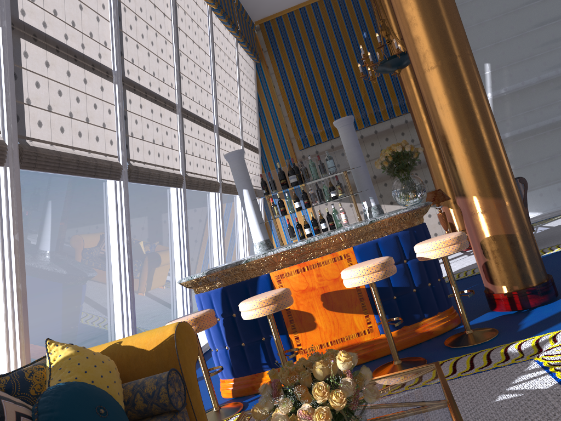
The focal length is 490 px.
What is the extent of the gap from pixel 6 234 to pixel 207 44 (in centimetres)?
522

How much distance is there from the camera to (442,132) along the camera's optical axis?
4089 mm

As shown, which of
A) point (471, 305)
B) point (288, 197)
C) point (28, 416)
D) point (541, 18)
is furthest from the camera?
point (541, 18)

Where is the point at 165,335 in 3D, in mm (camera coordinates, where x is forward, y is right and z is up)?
(2764, -715, -683)

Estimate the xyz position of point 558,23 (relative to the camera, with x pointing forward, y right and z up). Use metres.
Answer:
(9.54, 5.25, 3.76)

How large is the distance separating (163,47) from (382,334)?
4319 millimetres

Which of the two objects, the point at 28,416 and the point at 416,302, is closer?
the point at 28,416

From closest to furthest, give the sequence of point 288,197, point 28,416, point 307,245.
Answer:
point 28,416
point 307,245
point 288,197

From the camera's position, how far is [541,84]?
9601mm

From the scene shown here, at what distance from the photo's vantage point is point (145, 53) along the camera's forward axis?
18.0ft

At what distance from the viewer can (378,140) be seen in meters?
10.3

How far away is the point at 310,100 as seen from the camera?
10.4m

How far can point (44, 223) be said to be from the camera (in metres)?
22.9

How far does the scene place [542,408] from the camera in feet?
7.44

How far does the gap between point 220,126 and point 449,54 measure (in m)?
4.76

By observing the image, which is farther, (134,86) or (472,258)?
(472,258)

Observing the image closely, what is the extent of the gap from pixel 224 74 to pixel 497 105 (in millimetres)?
5445

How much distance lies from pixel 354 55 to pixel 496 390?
876 centimetres

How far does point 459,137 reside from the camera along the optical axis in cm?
399

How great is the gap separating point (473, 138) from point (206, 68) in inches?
189

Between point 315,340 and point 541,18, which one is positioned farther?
point 541,18

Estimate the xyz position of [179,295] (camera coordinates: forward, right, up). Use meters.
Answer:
(6.25, -1.43, -1.03)

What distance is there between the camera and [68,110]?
13.2 ft
